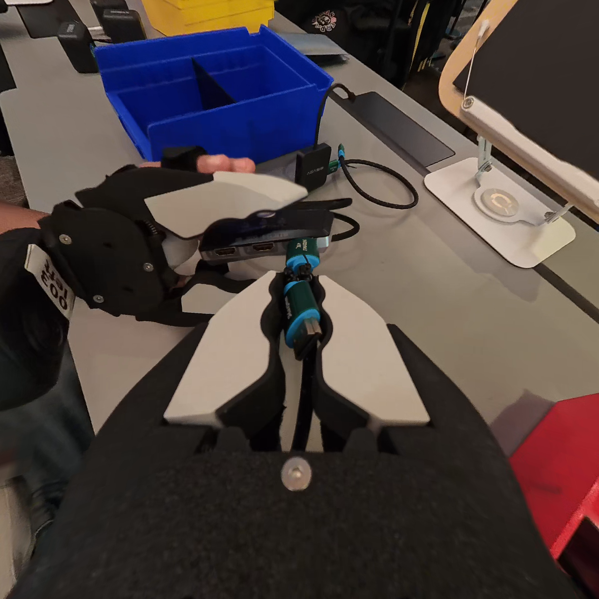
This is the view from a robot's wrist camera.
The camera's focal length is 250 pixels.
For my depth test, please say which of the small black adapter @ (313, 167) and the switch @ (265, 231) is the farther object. small black adapter
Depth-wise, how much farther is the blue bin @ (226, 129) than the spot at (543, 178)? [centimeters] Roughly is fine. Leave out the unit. 6
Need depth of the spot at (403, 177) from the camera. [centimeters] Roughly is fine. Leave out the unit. 44
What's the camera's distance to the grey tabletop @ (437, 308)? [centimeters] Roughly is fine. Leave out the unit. 33
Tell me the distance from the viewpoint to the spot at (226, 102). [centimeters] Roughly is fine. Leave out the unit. 39
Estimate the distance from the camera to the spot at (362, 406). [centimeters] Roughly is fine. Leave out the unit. 7
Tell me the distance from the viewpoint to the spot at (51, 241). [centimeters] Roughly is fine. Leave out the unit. 14
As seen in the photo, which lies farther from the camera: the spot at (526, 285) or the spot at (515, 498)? spot at (526, 285)
